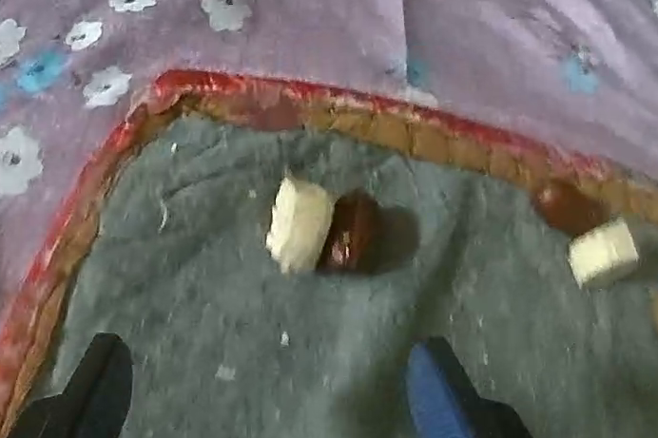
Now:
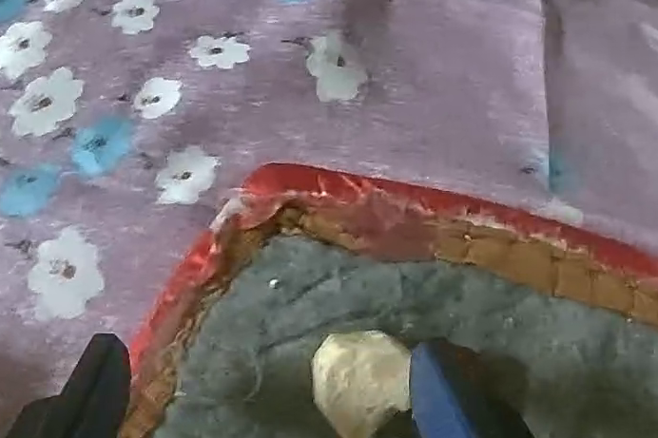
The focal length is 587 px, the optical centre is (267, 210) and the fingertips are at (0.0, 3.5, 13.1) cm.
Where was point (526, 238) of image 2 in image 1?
[383, 112]
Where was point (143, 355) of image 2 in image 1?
[72, 205]
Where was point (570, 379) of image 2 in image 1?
[434, 222]
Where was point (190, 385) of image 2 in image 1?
[111, 224]
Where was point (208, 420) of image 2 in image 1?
[126, 250]
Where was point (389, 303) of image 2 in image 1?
[268, 158]
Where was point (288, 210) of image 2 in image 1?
[186, 100]
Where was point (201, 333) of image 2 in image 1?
[118, 185]
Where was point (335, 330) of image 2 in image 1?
[226, 180]
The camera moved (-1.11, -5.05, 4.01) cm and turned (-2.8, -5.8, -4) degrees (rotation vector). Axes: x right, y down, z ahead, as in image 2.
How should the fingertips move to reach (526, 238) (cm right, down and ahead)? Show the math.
Match in image 1: (383, 112)
Lens distortion: large, but it has little effect on this depth
With the camera's turn undone = (383, 112) rotated by (2.8, 5.8, 4) degrees = (455, 90)
Parallax in y = 90 − 238 = -148 px
Pixels from centre = 90 − 210 = -120 px
Depth = (focal length × move down − pixels from centre × move ahead) / parallax = (587 × (-5.05) − (-120) × 4.01) / (-148) = (-2964.35 − (-481.2)) / (-148) = -2483.15 / (-148) = 16.8 cm
Right of the camera ≈ 8.0 cm
Down from the camera ≈ 0.9 cm
Offset = (right, down, depth) − fingertips = (8.0, 0.9, 16.8) − (0.0, 3.5, 13.1) = (8.0, -2.6, 3.7) cm
Between the fingers? no
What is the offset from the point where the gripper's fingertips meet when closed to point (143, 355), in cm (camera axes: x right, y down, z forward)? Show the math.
Match in image 1: (72, 205)
Lens distortion: small
With the camera's turn undone = (72, 205) rotated by (2.8, 5.8, 4) degrees = (137, 166)
Parallax in y = 166 − 355 = -189 px
Pixels from centre = 166 − 210 = -44 px
Depth = (focal length × move down − pixels from centre × move ahead) / parallax = (587 × (-5.05) − (-44) × 4.01) / (-189) = (-2964.35 − (-176.44)) / (-189) = -2787.91 / (-189) = 14.8 cm
Right of the camera ≈ -3.2 cm
Down from the camera ≈ 3.8 cm
Offset = (right, down, depth) − fingertips = (-3.2, 3.8, 14.8) − (0.0, 3.5, 13.1) = (-3.2, 0.3, 1.7) cm
Between the fingers? no
